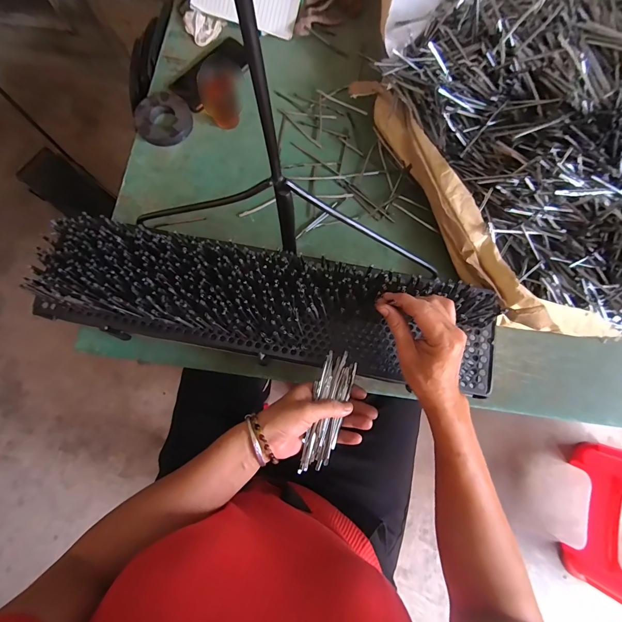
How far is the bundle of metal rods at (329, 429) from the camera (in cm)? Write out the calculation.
Opposite edges: (345, 352), (315, 470)
Real size ≈ 14.8 cm
Apparent size = √((345 - 315)² + (470 - 352)²) = 122 px
Focal length ≈ 320 px
Depth = focal length · real size / apparent size = 320 · 14.8 / 122 = 38.8 cm
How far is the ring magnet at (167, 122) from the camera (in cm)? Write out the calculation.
Opposite edges: (133, 119), (193, 119)
Real size ≈ 10.5 cm
Apparent size = 193 - 133 = 60 px
Depth = focal length · real size / apparent size = 320 · 10.5 / 60 = 56.0 cm
